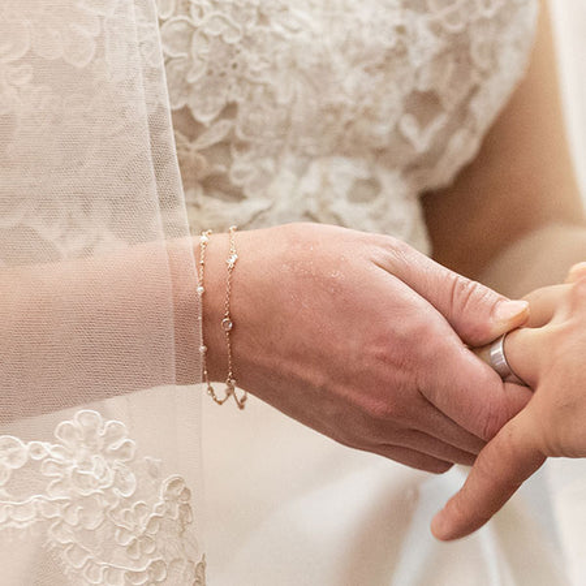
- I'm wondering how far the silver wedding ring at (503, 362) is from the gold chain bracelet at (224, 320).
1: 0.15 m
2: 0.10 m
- 2
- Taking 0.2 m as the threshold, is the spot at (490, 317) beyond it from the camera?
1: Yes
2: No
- 1
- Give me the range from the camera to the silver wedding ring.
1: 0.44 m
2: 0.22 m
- 1
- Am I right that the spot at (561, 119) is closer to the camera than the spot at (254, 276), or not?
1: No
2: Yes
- 1
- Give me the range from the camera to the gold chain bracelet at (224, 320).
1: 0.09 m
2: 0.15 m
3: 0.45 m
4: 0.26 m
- 3
